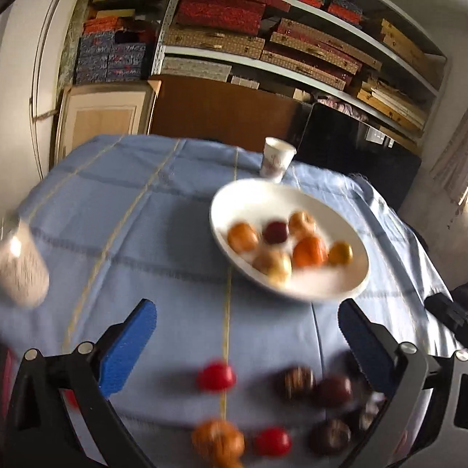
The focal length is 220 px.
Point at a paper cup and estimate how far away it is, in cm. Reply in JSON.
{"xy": [279, 153], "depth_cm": 44.5}
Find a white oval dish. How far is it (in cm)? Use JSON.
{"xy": [257, 202], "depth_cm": 38.0}
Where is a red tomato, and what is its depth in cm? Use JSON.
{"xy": [216, 378], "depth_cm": 15.2}
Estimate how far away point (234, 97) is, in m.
1.053
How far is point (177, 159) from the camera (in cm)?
46.0
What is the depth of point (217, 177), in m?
0.441
